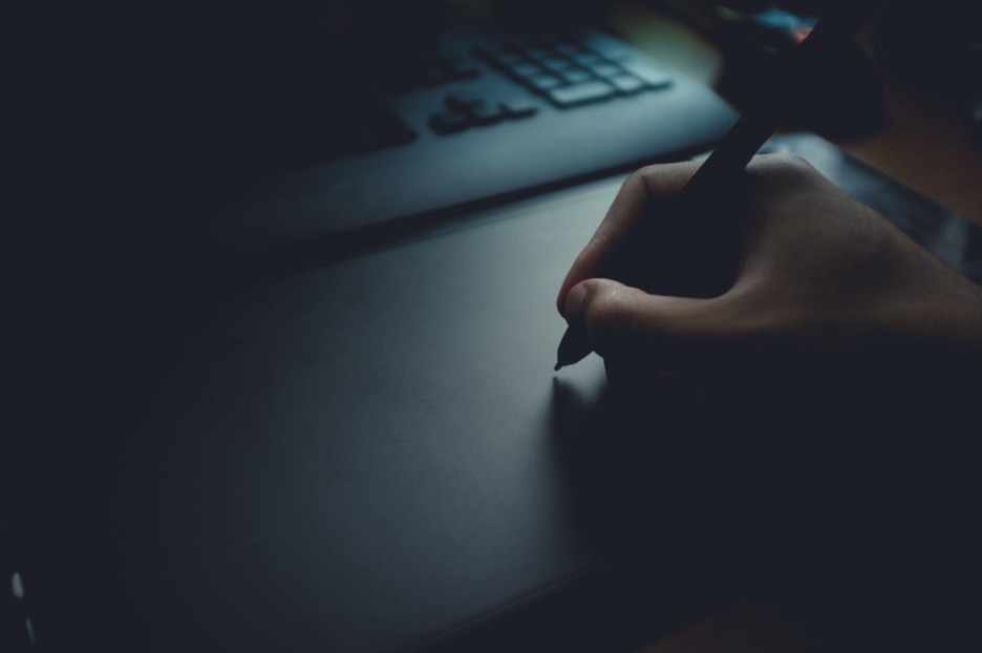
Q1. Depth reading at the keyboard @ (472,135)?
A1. It's about 44.1 cm away.

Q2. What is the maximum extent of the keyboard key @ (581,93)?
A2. around 3.5 cm

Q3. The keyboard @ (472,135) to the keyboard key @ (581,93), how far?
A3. ~7.2 cm

